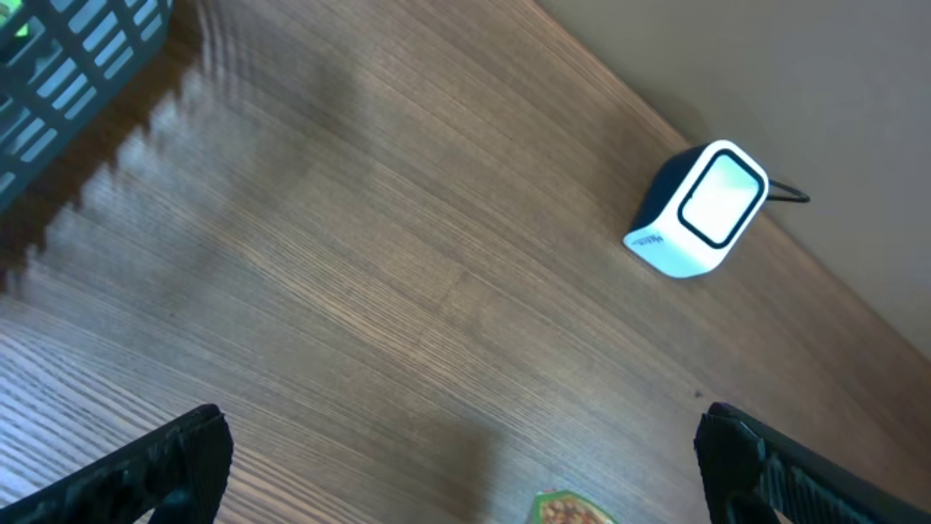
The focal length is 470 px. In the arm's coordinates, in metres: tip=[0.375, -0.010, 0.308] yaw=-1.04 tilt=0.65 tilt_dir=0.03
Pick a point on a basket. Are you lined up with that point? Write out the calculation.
Basket: at (79, 44)
Going straight down, the gripper lands at: (330, 338)
Gap right in the image ≈ -0.154 m
Gap up in the image ≈ 0.173 m
Image right, in the arm's axes = (cos(yaw), sin(yaw)) = (cos(-1.04), sin(-1.04)) = (0.506, -0.862)
Image up, in the arm's axes = (-sin(yaw), cos(yaw)) = (0.862, 0.506)
Move = gap right * image right + gap up * image up = -0.154 * (0.506, -0.862) + 0.173 * (0.862, 0.506) = (0.071, 0.220) m
New position = tip + move = (0.375, -0.010) + (0.071, 0.220) = (0.446, 0.210) m
Distance to move = sqrt(0.071^2 + 0.220^2) = 0.231 m
Lined up (within 0.02 m)? 0.231 >= 0.02, so no
